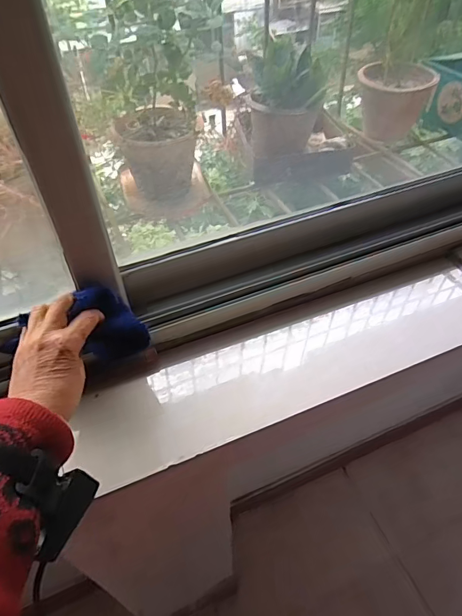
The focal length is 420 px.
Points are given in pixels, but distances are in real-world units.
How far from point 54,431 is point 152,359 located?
6.69 inches

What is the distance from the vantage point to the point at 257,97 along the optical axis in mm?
921

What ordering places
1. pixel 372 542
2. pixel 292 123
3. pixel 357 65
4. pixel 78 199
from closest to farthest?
pixel 78 199, pixel 292 123, pixel 357 65, pixel 372 542

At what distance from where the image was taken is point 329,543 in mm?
1143

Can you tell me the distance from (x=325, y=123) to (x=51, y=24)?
62.8cm

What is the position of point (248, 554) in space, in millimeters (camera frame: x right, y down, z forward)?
(45, 645, 1108)

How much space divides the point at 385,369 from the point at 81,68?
0.688m

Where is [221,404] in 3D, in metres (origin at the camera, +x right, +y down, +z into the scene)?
(-0.011, 0.115, 0.503)

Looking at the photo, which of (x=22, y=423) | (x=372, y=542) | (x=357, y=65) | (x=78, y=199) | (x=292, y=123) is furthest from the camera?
(x=372, y=542)

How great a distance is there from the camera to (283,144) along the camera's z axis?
91.0 cm

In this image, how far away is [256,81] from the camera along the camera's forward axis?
903mm

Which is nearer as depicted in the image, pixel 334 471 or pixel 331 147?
pixel 331 147

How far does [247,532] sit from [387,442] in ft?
1.622

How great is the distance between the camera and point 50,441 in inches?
13.38

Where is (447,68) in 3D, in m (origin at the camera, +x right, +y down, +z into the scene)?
(0.490, -0.542, 0.955)

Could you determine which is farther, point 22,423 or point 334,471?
point 334,471

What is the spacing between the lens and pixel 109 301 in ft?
1.437

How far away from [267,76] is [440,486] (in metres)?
1.176

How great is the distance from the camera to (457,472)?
1.228 metres

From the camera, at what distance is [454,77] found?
96.7 centimetres

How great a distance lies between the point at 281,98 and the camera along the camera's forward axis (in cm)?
89.6

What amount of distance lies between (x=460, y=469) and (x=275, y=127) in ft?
3.552

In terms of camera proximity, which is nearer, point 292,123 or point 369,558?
point 292,123
